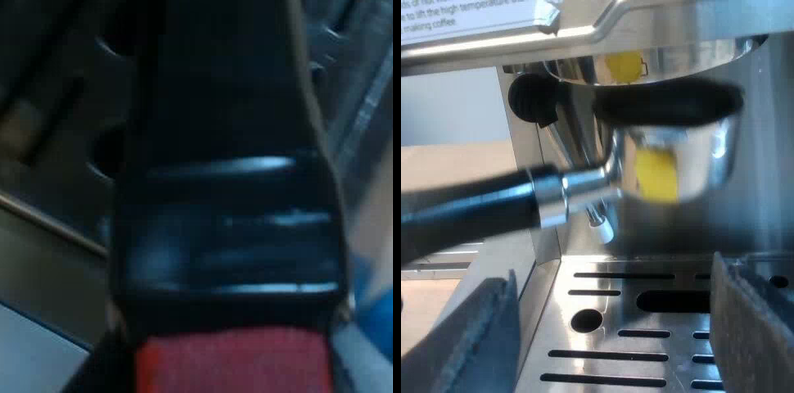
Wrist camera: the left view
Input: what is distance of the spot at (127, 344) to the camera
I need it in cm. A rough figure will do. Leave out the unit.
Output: 10
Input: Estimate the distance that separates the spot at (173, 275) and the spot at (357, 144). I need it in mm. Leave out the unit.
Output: 156
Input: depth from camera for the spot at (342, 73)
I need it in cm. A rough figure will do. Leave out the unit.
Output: 23
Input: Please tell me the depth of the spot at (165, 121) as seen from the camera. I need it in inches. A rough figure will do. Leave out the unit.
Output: 3
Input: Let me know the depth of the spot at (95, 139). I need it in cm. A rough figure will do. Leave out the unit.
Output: 23
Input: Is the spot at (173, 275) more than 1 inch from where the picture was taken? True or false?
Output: true
